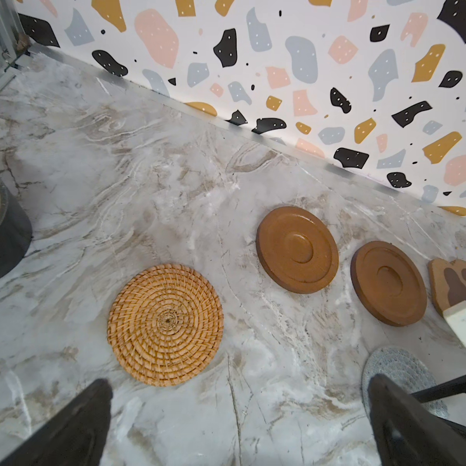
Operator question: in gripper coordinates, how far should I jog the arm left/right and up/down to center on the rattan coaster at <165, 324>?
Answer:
left: 6.7 cm, down: 8.9 cm
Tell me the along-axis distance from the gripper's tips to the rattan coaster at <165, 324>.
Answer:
13.3 cm
